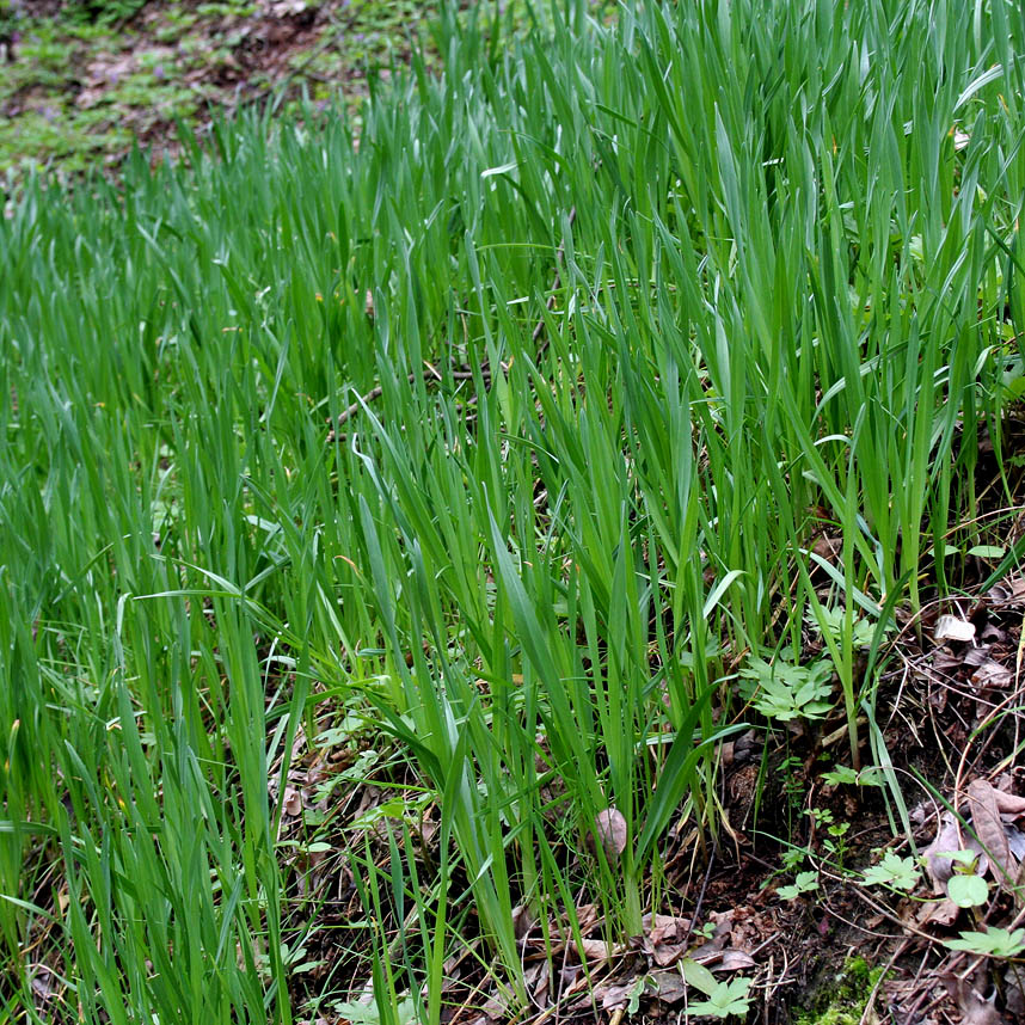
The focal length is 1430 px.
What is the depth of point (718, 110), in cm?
148.6
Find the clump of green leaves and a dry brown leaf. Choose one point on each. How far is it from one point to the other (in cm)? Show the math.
Clump of green leaves: pixel (789, 687), depth ~ 110.8 cm
Dry brown leaf: pixel (993, 829), depth ~ 100.0 cm
Gap in the image plane ~ 15.8 cm
Depth gap = 110.8 - 100.0 = 10.8 cm
Distance = sqrt(gap in the image plane**2 + depth gap**2) = sqrt(15.8**2 + 10.8**2) = 19.1 cm
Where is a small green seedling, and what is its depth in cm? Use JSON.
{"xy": [993, 943], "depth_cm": 92.3}
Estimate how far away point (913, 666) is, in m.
1.113
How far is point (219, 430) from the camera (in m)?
1.399
